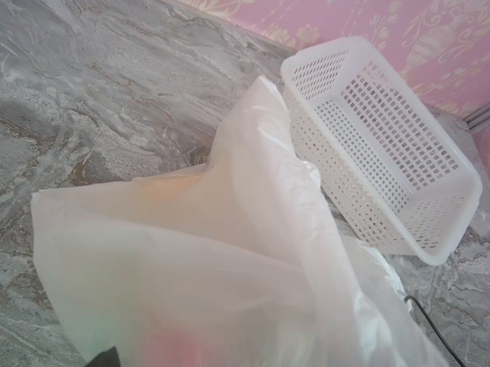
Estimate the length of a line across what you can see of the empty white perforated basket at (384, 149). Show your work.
Actual span ≈ 35.5 cm
Edges: (299, 51), (454, 251)
Apparent span = √((454 − 299)² + (251 − 51)²) = 253 px
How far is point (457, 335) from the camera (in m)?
0.467
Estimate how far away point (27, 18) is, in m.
0.383
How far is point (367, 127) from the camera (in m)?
0.561
